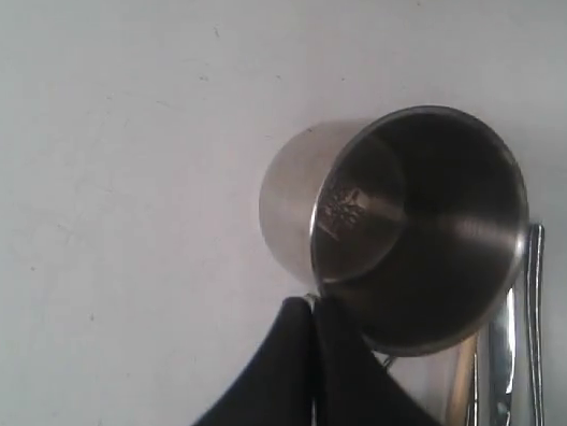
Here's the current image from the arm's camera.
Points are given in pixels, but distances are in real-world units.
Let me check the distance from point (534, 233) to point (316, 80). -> approx. 0.153 m
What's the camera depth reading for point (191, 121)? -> approx. 0.229 m
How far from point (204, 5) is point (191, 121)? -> approx. 0.049 m
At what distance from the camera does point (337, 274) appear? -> approx. 0.245 m
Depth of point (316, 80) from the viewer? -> approx. 0.247 m
